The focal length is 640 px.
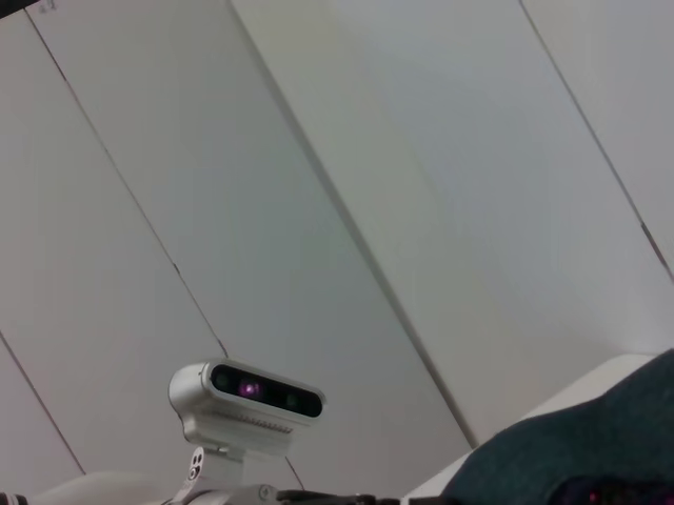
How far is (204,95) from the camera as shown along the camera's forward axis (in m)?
1.361

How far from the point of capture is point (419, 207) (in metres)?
1.018

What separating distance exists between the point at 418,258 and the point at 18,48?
0.936 m

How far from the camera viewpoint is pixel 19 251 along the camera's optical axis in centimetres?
132.2

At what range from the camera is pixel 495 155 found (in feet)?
2.449

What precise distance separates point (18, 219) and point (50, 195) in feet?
0.261

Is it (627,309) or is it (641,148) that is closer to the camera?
(641,148)

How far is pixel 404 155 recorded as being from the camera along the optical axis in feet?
3.151

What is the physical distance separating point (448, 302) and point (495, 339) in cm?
12.6

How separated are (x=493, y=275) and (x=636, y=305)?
0.261m

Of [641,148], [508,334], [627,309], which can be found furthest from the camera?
[508,334]

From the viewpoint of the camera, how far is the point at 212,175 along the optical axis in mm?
1361

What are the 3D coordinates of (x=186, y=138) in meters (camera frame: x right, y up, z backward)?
(-0.333, 0.250, -1.357)

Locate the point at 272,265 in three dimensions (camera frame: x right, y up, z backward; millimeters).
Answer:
(-155, -21, -1369)

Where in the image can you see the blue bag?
[590, 443]

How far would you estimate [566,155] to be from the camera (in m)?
0.639

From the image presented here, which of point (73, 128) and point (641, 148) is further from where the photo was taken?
point (73, 128)

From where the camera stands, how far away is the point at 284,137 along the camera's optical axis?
1374 mm
